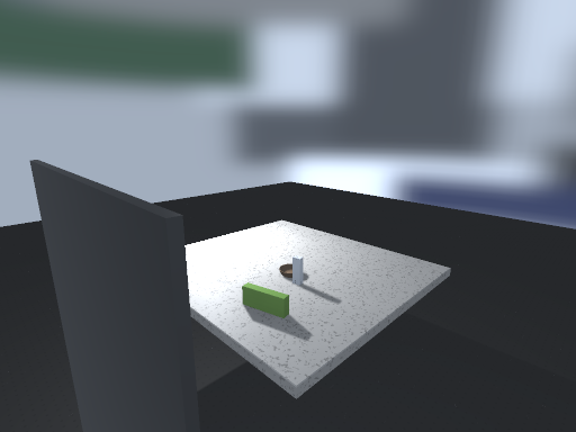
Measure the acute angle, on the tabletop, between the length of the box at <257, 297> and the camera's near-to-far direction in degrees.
59 deg.
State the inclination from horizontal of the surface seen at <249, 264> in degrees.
0 deg.
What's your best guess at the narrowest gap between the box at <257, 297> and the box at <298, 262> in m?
0.153 m.
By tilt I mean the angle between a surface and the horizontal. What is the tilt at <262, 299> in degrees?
89 deg.
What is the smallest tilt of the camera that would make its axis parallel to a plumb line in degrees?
75 deg.
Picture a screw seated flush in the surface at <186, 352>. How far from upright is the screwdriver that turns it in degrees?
90 deg.
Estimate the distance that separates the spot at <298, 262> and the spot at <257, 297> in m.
0.184 m.
